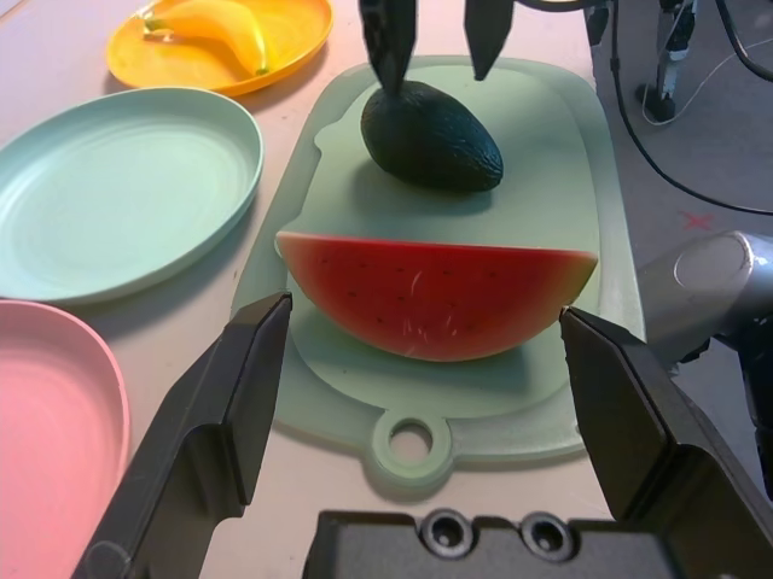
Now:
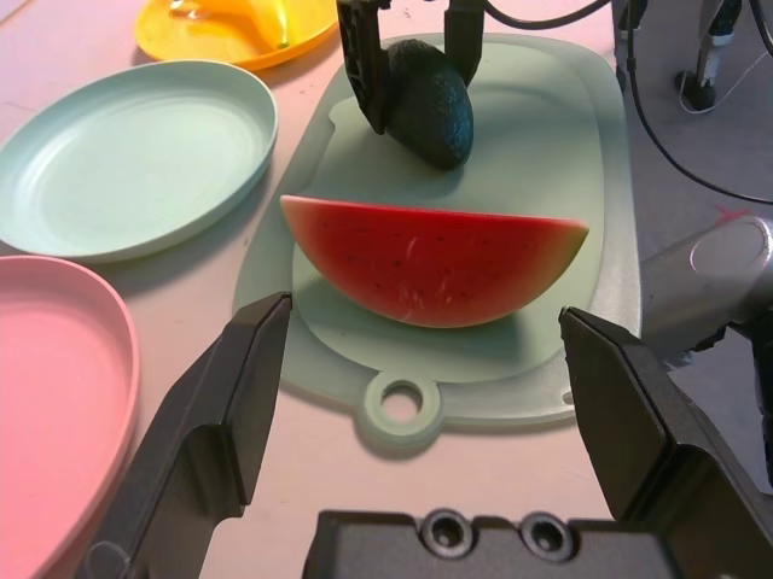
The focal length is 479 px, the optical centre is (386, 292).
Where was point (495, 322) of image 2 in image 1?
[503, 354]
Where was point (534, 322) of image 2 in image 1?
[543, 353]
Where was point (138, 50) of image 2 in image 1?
[110, 76]
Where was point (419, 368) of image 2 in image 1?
[427, 404]
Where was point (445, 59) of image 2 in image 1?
moved
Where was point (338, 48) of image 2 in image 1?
[319, 72]
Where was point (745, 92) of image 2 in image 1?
[703, 104]
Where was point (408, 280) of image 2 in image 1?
[413, 315]
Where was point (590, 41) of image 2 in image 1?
[568, 62]
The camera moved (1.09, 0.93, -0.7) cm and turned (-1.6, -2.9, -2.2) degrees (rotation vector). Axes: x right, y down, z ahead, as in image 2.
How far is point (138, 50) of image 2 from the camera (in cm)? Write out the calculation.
In image 1: (110, 76)
Lens distortion: small
Corrected for the turn = (110, 76) rotated by (1.6, 2.9, 2.2) degrees = (147, 56)
Shift in x = 147 - 138 = 9 px, too small to triangulate
Depth by eye ≈ 42.2 cm
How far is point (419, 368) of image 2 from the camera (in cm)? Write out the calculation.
In image 1: (427, 404)
Lens distortion: small
Corrected for the turn = (427, 404) rotated by (1.6, 2.9, 2.2) degrees = (447, 392)
Shift in x = 447 - 419 = 28 px
Pixels from centre = 447 - 386 = 61 px
Depth = (focal length × move right - pixels from centre × move ahead) / shift = (479 × 1.09 - 61 × (-0.7)) / 28 = (522.11 - (-42.7)) / 28 = 564.81 / 28 = 20.2 cm
